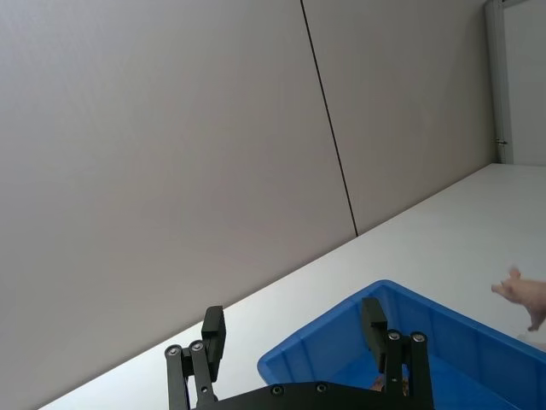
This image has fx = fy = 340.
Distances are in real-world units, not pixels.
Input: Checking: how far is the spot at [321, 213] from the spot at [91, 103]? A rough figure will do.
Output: 40cm
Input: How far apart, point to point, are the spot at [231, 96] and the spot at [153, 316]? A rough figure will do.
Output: 35cm
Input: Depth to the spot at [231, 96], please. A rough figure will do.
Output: 51cm
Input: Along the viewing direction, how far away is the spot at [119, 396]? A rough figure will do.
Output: 42cm
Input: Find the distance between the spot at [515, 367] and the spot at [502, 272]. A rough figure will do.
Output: 22cm
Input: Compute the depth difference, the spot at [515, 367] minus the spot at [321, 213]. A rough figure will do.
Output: -35cm
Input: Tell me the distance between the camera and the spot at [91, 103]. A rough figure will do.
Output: 43cm
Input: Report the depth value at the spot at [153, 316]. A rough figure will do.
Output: 50cm
